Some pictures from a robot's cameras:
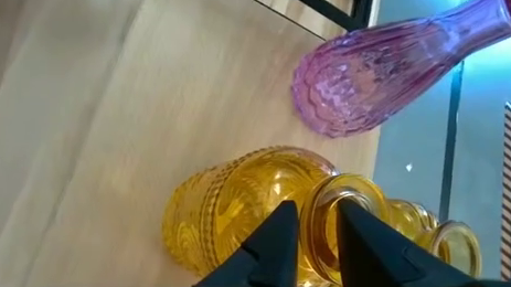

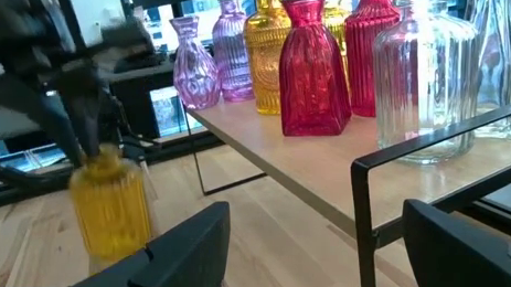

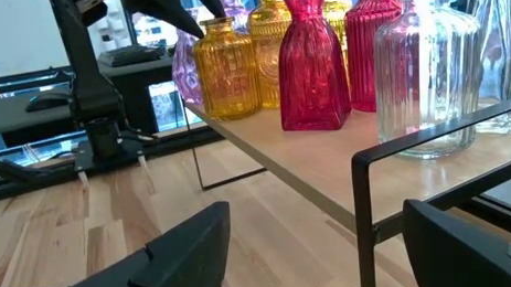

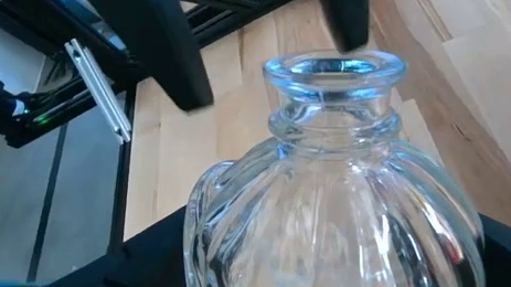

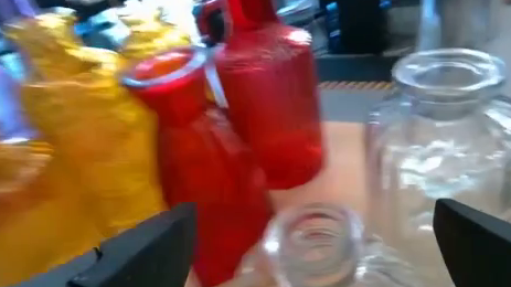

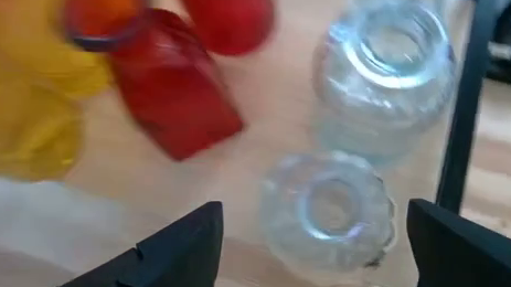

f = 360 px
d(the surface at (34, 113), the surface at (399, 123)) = 196 mm
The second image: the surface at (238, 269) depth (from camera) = 382 mm
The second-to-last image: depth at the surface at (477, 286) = 81 mm
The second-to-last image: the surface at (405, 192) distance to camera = 130 mm
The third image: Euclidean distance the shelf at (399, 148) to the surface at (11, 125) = 1058 mm
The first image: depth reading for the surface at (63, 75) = 332 mm
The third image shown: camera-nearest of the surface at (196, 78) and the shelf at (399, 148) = The shelf at (399, 148)
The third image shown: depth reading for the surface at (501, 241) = 72 mm
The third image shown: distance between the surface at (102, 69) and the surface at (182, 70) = 746 mm
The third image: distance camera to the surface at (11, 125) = 960 mm
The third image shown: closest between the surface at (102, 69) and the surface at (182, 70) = The surface at (182, 70)
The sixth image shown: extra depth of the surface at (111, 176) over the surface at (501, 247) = 165 mm
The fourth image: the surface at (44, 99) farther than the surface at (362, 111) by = 606 mm
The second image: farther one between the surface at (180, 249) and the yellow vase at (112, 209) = The yellow vase at (112, 209)
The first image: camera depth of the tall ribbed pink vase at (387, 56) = 197 mm
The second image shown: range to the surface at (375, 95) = 235 mm
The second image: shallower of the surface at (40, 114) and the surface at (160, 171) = The surface at (40, 114)
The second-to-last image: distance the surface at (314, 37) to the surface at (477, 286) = 3374 mm
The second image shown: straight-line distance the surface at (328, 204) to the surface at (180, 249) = 132 mm
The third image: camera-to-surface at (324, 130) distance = 295 mm
